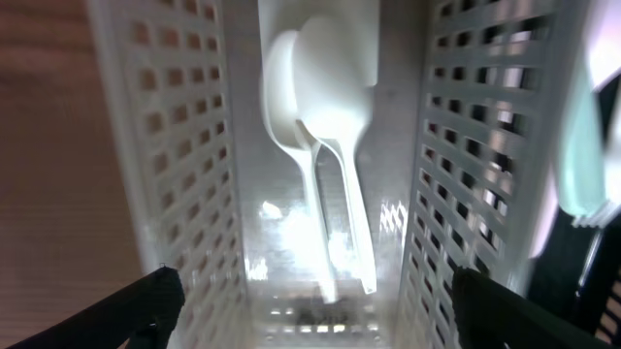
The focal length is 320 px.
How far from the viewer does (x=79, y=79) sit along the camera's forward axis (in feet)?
0.56

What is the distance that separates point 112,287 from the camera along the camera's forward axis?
0.22m

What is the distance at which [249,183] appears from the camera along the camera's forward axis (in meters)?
0.19

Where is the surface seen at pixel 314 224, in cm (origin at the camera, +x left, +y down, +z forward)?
(-0.1, 3.1, 19.8)

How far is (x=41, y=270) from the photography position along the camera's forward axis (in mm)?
214

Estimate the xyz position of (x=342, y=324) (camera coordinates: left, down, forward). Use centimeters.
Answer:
(-2.1, 10.7, 22.5)

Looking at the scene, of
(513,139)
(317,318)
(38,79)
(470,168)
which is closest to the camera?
(513,139)

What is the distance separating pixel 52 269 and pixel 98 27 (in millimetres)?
164

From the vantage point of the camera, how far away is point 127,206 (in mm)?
198

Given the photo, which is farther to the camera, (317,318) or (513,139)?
(317,318)

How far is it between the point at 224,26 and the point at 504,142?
14.1 centimetres

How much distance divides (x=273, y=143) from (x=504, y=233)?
0.12 meters

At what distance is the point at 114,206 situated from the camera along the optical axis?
197 millimetres

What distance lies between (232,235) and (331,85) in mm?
101

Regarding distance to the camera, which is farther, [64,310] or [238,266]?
[64,310]

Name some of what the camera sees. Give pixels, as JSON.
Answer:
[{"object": "white perforated container", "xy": [183, 145]}]

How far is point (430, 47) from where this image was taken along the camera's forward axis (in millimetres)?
160

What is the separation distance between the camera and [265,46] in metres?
0.16
